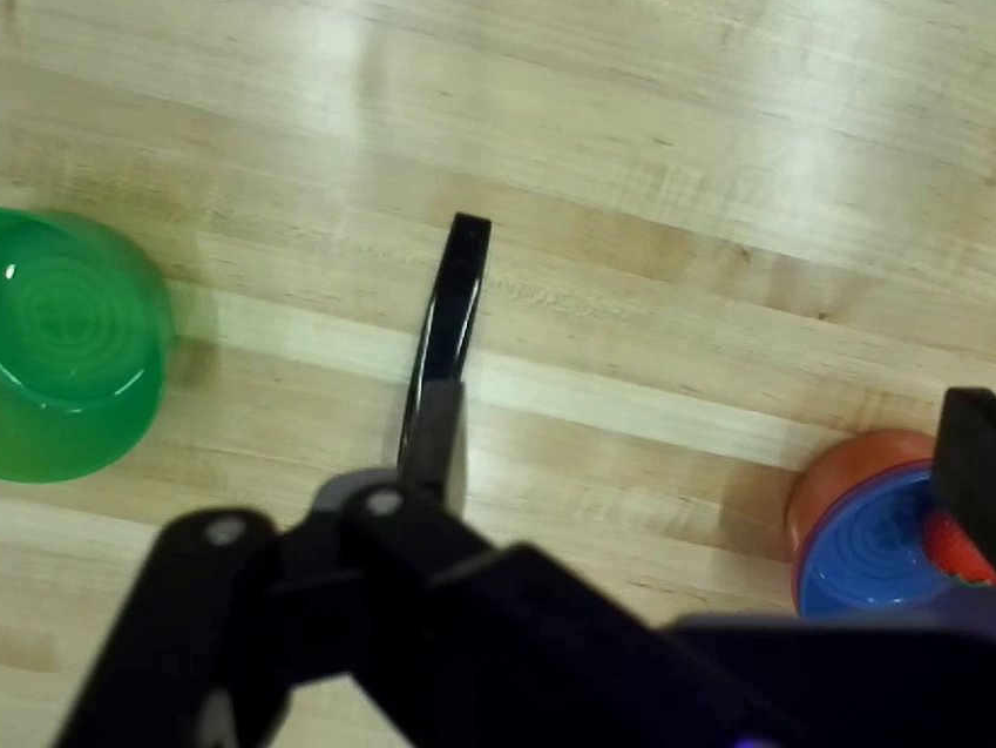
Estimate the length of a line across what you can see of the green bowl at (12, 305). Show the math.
Real size ~ 11.3 cm
Opposite edges: (1, 478), (22, 211)
Size in pixels = sqrt((22 - 1)**2 + (478 - 211)**2) = 268 px
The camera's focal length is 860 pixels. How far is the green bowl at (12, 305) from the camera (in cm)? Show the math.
Distance = focal length * real size / size in pixels = 860 * 11.3 / 268 = 36.3 cm
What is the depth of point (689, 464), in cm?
42.5
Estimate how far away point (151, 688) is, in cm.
8.1
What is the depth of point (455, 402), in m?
0.148
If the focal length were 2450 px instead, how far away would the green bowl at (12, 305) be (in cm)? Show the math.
Distance = focal length * real size / size in pixels = 2450 * 11.3 / 268 = 103.3 cm
